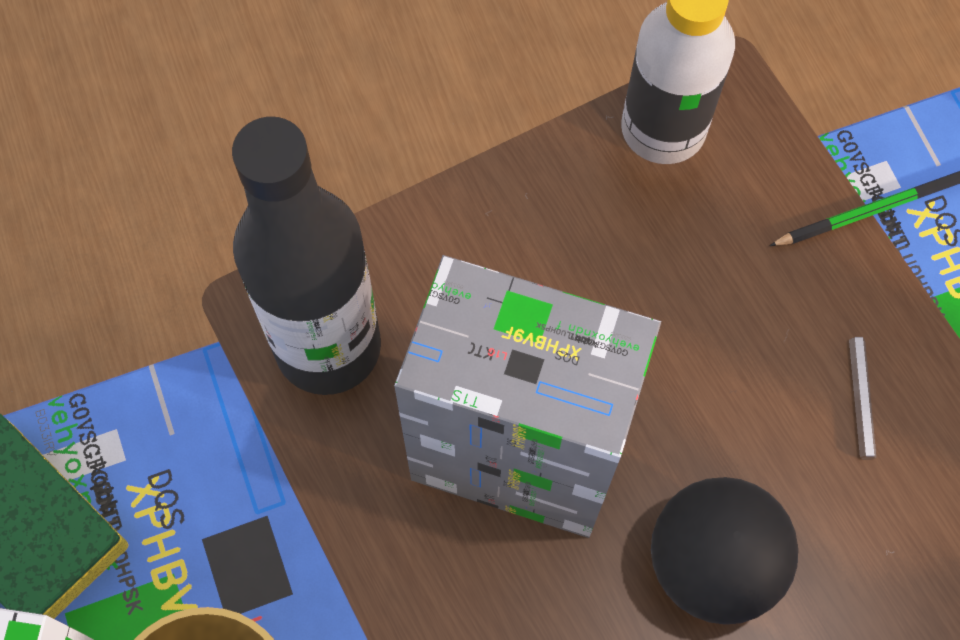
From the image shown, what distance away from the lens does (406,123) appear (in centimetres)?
185.2

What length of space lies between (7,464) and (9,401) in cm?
105.8

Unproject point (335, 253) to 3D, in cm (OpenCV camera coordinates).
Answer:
(-6.5, -3.0, 61.1)

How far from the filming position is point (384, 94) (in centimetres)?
186.8

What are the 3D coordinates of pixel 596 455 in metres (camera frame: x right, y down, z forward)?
(0.049, 0.057, 0.577)

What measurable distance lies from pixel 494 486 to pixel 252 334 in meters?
0.173

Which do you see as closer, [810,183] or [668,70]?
[668,70]

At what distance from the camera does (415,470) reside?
0.709 m

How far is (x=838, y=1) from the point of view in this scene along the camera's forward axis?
6.313 feet

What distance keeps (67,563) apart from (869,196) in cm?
49.1

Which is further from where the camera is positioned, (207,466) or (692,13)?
(207,466)

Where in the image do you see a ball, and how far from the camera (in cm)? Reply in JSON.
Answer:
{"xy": [724, 550], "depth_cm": 64.9}

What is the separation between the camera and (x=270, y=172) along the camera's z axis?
0.542 m

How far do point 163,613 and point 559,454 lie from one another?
24.9 cm

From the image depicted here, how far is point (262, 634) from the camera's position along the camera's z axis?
0.594 meters

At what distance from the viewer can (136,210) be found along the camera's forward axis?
1805mm

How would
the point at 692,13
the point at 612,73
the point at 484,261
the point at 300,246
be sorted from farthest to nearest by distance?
the point at 612,73 → the point at 484,261 → the point at 692,13 → the point at 300,246

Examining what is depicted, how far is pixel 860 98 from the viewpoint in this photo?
1.869 metres
